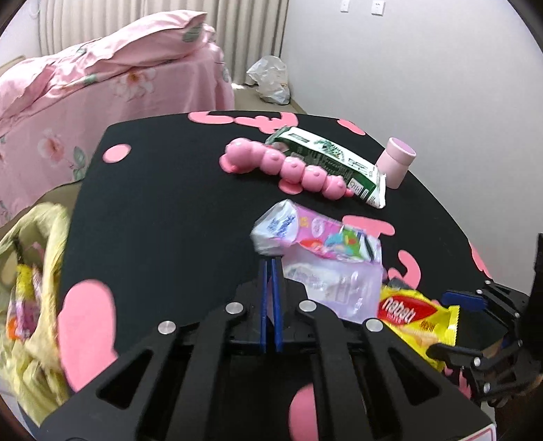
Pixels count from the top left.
- Which object has the greater depth, the spot at column 233, row 160 or the spot at column 127, row 253?
- the spot at column 233, row 160
- Which object has the greater depth, the spot at column 119, row 190 or the spot at column 161, row 165?
- the spot at column 161, row 165
- Which object has the greater depth, the spot at column 355, row 66 or the spot at column 312, row 96?
- the spot at column 312, row 96
